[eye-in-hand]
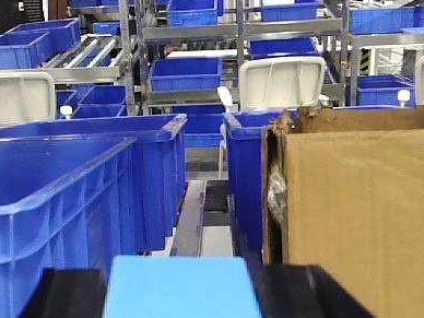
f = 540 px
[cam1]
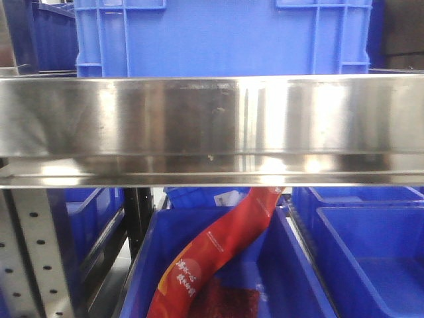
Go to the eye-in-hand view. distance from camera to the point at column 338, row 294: 10.0 centimetres
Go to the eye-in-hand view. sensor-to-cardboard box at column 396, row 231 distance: 39.0 centimetres
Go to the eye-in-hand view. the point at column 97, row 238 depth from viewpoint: 48.1 centimetres
